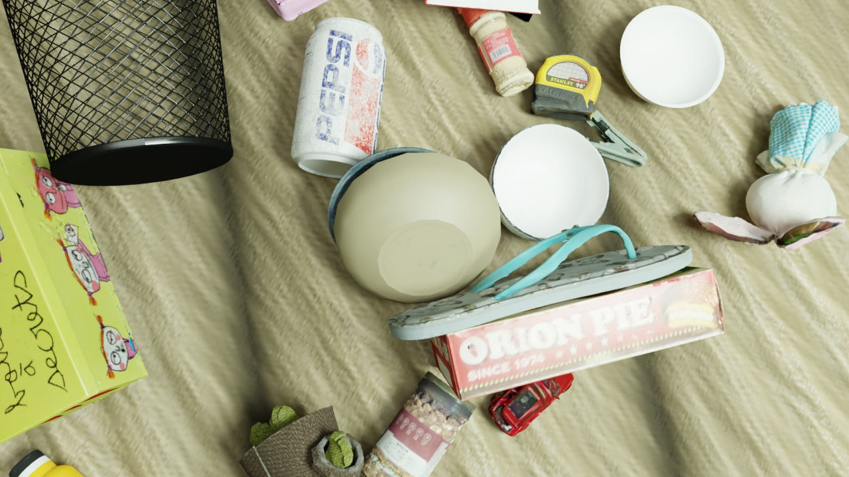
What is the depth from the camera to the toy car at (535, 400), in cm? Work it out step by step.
Edge pixels: (506, 434), (571, 373)
Physical size across the line of sight ~ 8.5 cm
Size in the image = sqrt((571 - 506)**2 + (434 - 373)**2) = 89 px
Focal length ~ 610 px
Distance = focal length * physical size / size in the image = 610 * 8.5 / 89 = 58.3 cm
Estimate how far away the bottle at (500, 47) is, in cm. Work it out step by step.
Edge pixels: (474, 8), (515, 95)
Physical size across the line of sight ~ 9.8 cm
Size in the image = sqrt((515 - 474)**2 + (95 - 8)**2) = 96 px
Distance = focal length * physical size / size in the image = 610 * 9.8 / 96 = 62.3 cm
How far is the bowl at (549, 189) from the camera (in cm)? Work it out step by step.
Edge pixels: (490, 181), (609, 181)
Physical size across the line of sight ~ 11.6 cm
Size in the image = 609 - 490 = 119 px
Distance = focal length * physical size / size in the image = 610 * 11.6 / 119 = 59.5 cm
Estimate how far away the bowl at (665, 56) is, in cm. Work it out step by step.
Edge pixels: (620, 56), (724, 56)
Physical size across the line of sight ~ 11.0 cm
Size in the image = 724 - 620 = 104 px
Distance = focal length * physical size / size in the image = 610 * 11.0 / 104 = 64.5 cm
